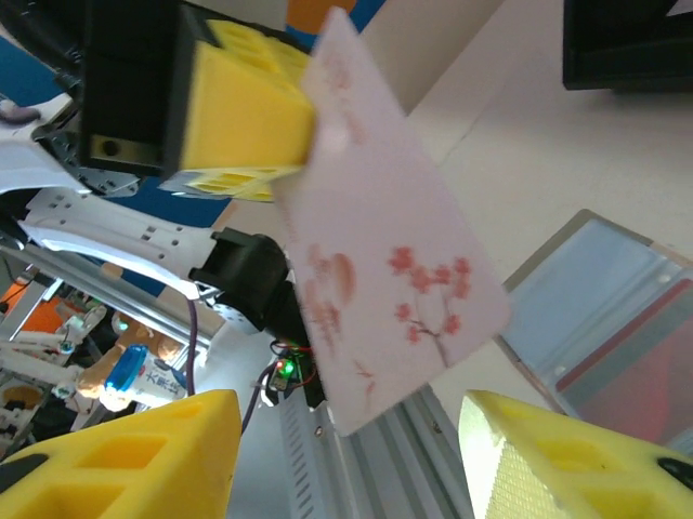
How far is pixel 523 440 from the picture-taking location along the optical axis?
6.8cm

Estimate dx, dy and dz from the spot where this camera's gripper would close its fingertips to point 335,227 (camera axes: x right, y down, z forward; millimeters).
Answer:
(-3, -41, 4)

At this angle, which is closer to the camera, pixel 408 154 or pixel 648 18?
pixel 408 154

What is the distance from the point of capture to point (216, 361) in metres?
0.720

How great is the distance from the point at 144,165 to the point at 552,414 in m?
0.157

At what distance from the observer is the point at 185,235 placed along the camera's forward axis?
425 mm

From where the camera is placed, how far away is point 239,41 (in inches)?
5.05

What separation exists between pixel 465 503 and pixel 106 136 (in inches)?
10.19

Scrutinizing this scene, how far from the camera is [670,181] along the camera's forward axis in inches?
10.09

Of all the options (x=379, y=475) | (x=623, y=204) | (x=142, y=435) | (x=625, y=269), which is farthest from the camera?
(x=379, y=475)

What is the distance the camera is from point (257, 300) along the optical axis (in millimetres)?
409

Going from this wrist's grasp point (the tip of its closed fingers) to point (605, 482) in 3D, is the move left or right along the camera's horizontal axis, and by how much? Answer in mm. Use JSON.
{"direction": "right", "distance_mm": 34}

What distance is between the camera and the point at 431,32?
0.682 metres

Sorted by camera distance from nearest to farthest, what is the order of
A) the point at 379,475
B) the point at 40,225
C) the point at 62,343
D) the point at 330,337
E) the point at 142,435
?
the point at 142,435, the point at 330,337, the point at 379,475, the point at 40,225, the point at 62,343

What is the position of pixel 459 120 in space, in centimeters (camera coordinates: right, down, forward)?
(14.2, -17.2, 52.4)

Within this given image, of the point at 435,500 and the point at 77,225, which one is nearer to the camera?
the point at 435,500

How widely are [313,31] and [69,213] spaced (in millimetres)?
439

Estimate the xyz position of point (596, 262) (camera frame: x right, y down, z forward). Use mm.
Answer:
(156, 2, 261)

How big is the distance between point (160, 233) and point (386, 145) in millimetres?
390

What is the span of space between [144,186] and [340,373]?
67.2 cm

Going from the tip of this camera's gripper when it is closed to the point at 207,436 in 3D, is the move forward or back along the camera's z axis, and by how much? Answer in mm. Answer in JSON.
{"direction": "back", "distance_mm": 19}

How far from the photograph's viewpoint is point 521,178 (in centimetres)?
36.8

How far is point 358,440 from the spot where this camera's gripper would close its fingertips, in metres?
0.275

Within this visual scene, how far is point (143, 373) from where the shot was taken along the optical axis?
0.693 meters

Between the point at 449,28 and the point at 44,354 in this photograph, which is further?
the point at 44,354

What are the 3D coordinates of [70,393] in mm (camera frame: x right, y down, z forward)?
(-750, 367, 1155)

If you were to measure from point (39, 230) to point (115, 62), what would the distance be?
0.356 m
